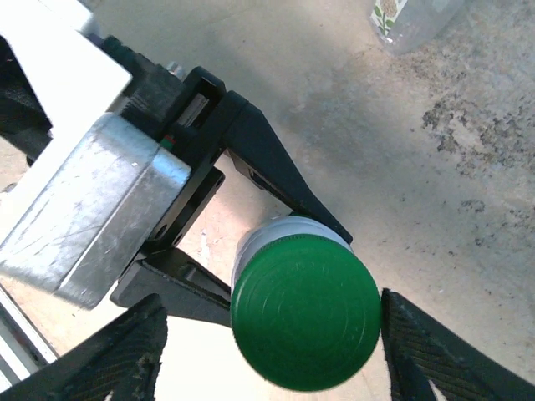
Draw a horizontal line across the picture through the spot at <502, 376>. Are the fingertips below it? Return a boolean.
False.
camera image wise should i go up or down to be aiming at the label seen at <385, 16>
Up.
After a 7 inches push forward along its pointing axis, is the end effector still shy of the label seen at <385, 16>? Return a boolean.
True
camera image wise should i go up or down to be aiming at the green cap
Up.
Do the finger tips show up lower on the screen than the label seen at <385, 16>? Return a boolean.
True.
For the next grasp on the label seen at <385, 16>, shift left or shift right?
Right.
